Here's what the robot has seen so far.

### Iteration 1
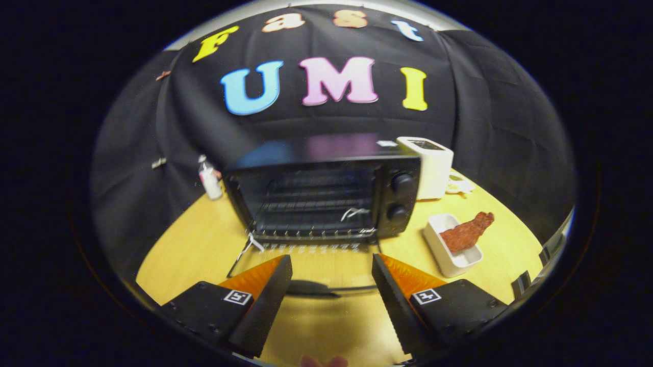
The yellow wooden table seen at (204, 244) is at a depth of 323 mm.
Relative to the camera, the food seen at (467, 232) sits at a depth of 229 mm.
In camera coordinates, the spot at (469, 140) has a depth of 740 mm.

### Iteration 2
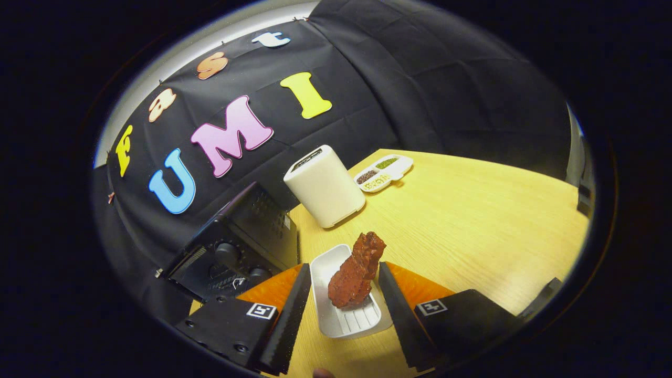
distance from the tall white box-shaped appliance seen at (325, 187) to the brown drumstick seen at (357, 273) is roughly 213 mm
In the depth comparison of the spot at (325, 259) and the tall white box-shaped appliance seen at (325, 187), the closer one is the spot at (325, 259).
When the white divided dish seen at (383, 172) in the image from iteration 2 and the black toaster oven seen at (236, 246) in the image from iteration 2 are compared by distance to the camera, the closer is the black toaster oven.
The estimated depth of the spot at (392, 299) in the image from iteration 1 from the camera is 77 mm.
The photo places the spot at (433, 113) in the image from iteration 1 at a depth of 731 mm.
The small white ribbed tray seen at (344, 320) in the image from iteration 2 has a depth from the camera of 150 mm.
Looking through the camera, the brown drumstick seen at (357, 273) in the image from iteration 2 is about 144 mm away.
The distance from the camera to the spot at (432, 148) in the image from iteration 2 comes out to 790 mm.
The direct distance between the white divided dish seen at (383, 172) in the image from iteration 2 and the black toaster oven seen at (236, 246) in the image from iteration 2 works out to 360 mm.
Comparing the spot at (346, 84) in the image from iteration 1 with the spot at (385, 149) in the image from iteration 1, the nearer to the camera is the spot at (385, 149) in the image from iteration 1.
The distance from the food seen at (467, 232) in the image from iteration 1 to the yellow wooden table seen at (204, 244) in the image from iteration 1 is 606 mm.
